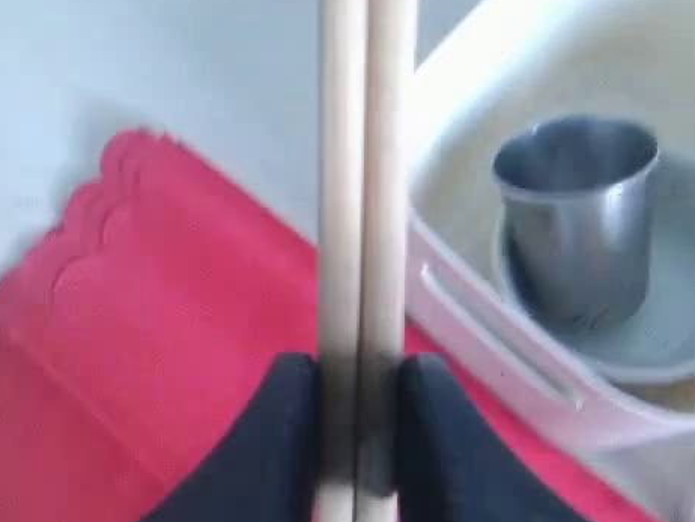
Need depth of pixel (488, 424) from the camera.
~0.095 metres
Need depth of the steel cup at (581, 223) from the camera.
~0.332 metres
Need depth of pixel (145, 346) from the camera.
~0.398 metres
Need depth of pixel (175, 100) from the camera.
~0.457 metres
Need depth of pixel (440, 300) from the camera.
~0.313 metres
